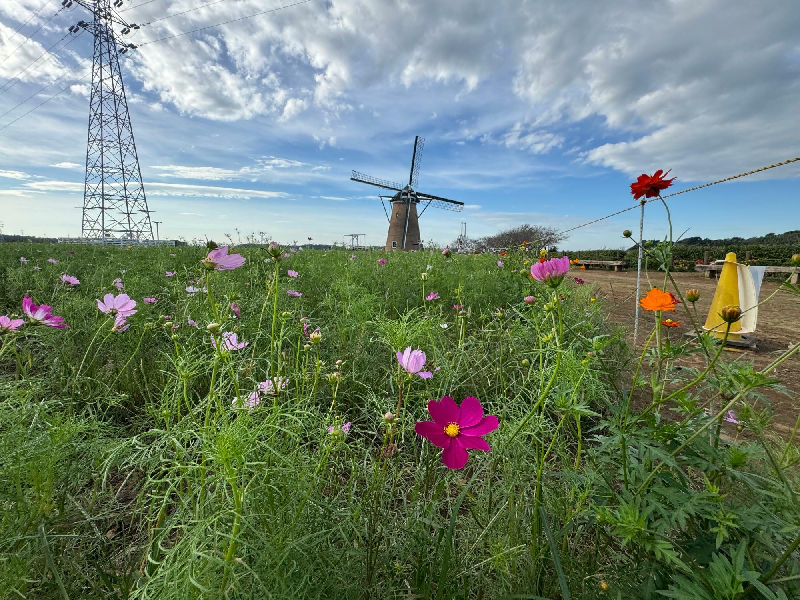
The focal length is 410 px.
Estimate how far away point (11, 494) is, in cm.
40.6
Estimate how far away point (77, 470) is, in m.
0.46
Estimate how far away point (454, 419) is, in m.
0.39
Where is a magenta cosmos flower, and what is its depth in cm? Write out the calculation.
Pixel: (457, 429)
Endpoints: (414, 426), (495, 429)
Span in pixels = sqrt((495 - 414)**2 + (429 - 426)**2) = 81 px
True span ~ 7.5 cm
Depth = focal length * true span / span in pixels = 410 * 7.5 / 81 = 38.0 cm
